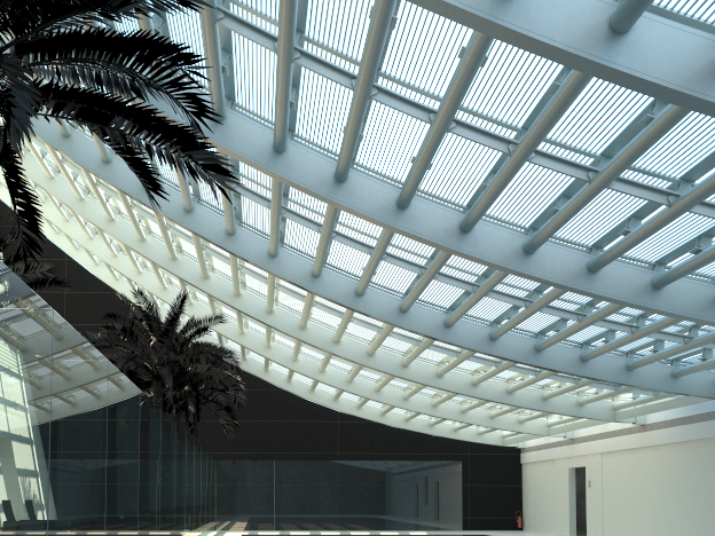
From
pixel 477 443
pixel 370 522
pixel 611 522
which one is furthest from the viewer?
pixel 477 443

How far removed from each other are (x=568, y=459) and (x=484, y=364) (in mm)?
9314

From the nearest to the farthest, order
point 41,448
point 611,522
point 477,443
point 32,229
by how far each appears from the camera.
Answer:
point 41,448 < point 32,229 < point 611,522 < point 477,443

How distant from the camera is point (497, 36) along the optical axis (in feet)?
28.5

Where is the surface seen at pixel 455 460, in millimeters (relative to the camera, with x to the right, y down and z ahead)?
(3833, 7503, 38463)

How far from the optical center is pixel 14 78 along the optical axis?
7.36 metres

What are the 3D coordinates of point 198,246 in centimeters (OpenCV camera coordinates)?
(-364, -46, 2312)

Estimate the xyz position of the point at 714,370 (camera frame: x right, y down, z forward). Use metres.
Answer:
(7.37, 2.14, 20.84)

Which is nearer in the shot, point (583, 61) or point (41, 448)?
point (41, 448)

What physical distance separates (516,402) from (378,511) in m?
12.0

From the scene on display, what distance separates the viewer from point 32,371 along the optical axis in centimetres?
690

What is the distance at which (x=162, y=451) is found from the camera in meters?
16.0

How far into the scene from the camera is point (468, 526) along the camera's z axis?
37941 millimetres

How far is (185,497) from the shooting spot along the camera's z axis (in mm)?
20911

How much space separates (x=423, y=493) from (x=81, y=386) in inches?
1155

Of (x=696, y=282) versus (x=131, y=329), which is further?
(x=131, y=329)

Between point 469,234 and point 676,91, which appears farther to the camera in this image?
point 469,234

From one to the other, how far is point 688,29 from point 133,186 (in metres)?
13.8

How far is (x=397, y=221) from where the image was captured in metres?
14.4

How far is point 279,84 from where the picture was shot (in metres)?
12.3

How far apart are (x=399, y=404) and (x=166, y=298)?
8253mm

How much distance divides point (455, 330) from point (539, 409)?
23.2 feet

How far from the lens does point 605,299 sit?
1460cm
